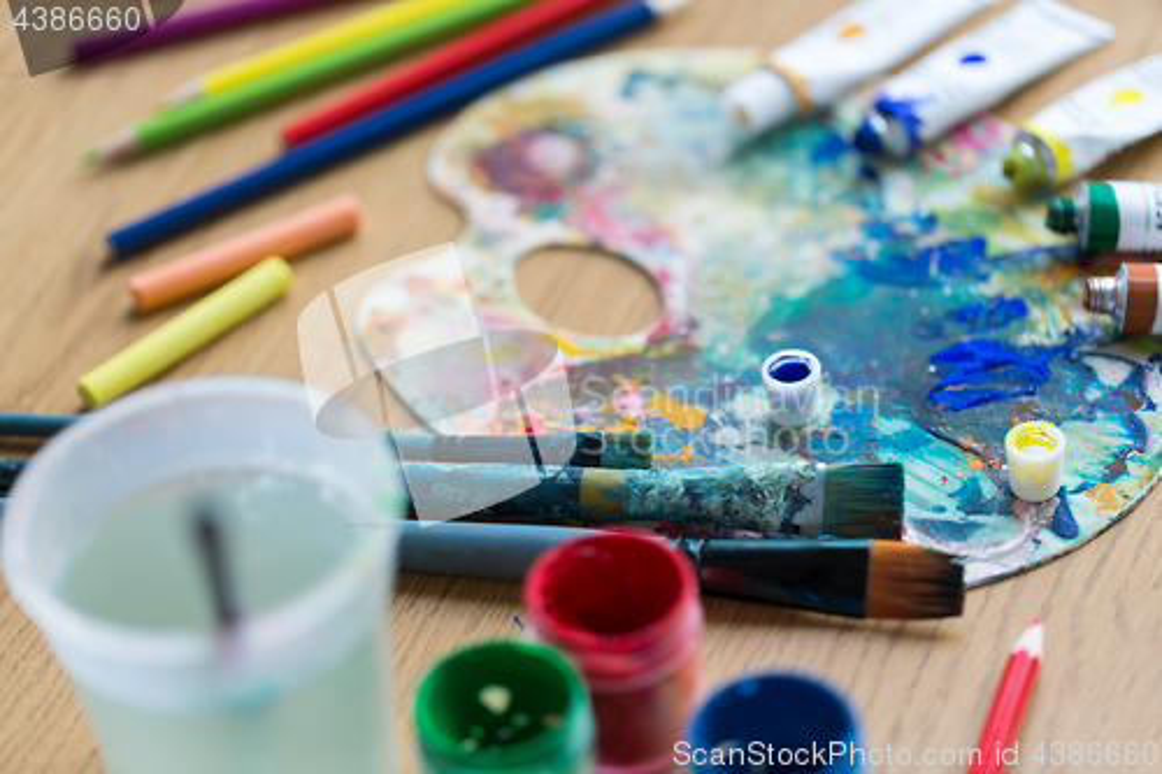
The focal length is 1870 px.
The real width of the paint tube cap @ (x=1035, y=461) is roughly 15 mm.
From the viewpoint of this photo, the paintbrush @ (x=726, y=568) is 447 mm away.
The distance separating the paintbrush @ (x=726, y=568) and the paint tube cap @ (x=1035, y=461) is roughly 85 mm.
